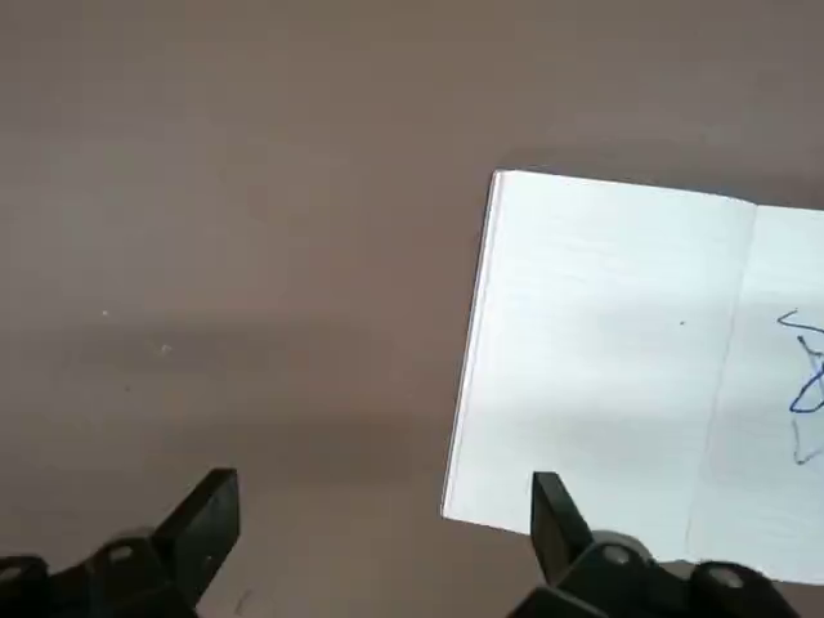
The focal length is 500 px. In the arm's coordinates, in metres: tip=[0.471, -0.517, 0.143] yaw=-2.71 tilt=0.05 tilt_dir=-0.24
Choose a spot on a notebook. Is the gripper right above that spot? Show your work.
Notebook: at (645, 359)
Spot straight below the gripper: (414, 376)
Error right in the picture ≈ 0.133 m
Error up in the picture ≈ 0.011 m
Picture right, in the arm's axes = (cos(yaw), sin(yaw)) = (cos(-2.71), sin(-2.71)) = (-0.908, -0.418)
Picture up, in the arm's axes = (-sin(yaw), cos(yaw)) = (0.418, -0.908)
Move = error right * picture right + error up * picture up = 0.133 * (-0.908, -0.418) + 0.011 * (0.418, -0.908) = (-0.116, -0.066) m
Goal = tip + move = (0.471, -0.517) + (-0.116, -0.066) = (0.355, -0.583) m
Length of the move = sqrt((-0.116)^2 + (-0.066)^2) = 0.133 m
Lined up (within 0.02 m)? 0.133 >= 0.02, so no
